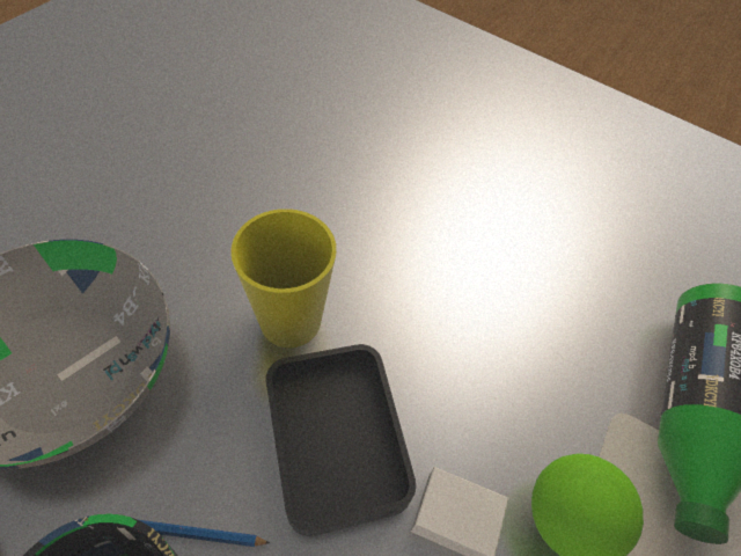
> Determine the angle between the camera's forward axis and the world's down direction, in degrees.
34
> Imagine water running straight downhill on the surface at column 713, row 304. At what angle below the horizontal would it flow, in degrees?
36
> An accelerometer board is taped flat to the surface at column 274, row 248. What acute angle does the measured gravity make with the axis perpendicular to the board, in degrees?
84
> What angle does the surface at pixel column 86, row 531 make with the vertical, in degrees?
3
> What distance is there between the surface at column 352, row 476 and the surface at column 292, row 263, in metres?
0.163
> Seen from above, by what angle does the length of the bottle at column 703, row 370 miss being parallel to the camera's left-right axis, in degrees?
66
